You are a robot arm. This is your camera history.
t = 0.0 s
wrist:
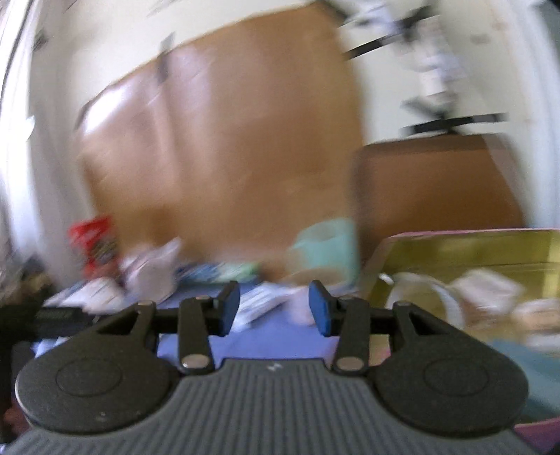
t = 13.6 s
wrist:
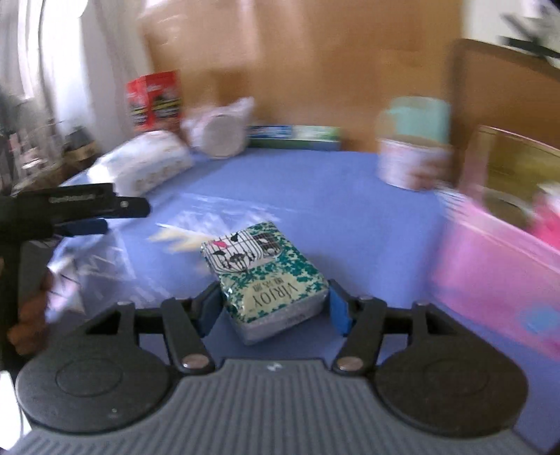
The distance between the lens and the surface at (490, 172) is 0.274 metres.
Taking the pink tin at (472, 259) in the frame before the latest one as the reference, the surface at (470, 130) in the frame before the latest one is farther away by 0.055 metres.
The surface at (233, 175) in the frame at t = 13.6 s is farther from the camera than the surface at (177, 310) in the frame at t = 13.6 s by 0.282 metres.
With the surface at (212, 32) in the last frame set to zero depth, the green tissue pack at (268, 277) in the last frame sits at -0.330 metres.
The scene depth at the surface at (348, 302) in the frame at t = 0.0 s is 0.093 metres.
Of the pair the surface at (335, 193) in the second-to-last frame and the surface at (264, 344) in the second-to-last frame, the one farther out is the surface at (335, 193) in the second-to-last frame.
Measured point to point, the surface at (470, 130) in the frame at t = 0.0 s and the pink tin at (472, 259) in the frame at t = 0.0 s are 0.251 metres apart.
